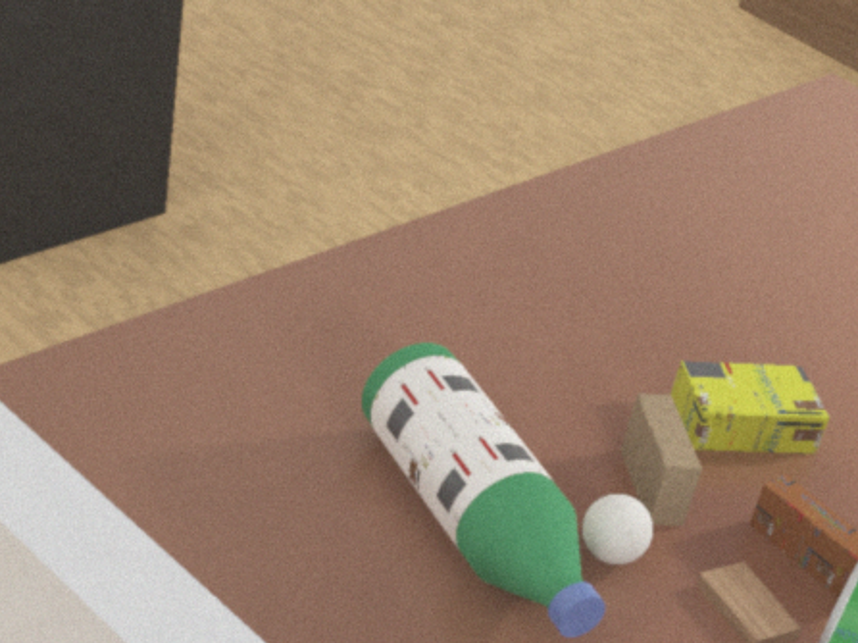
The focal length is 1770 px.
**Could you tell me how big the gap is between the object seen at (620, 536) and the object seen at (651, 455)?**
0.02 meters

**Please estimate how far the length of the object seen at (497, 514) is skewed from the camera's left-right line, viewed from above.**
63 degrees

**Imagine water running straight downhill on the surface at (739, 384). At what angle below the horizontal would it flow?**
0 degrees

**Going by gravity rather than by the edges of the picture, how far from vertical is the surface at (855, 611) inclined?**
52 degrees

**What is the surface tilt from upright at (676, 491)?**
0 degrees

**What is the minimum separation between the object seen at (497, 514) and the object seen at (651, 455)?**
0.08 meters

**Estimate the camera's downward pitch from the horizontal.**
33 degrees

